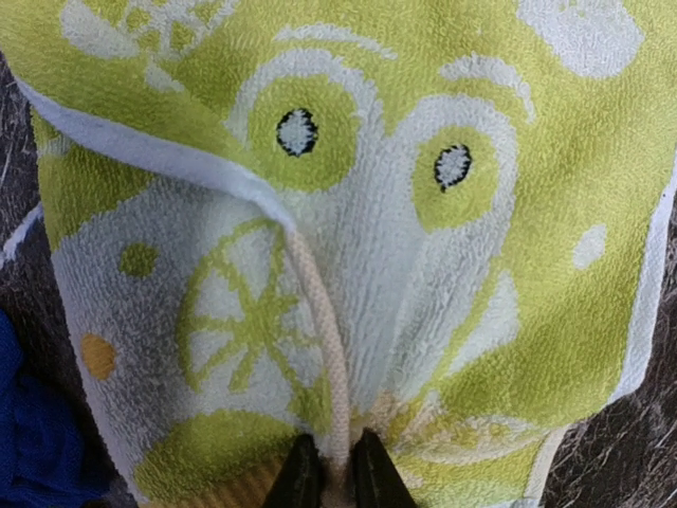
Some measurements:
The scene depth at the spot at pixel x=414, y=131 is 7.2 cm.
The actual distance between the spot at pixel x=193, y=269 and the spot at pixel x=304, y=250 is close to 2.6 cm.
The spot at pixel x=300, y=188 has a depth from the camera of 7.7 cm.
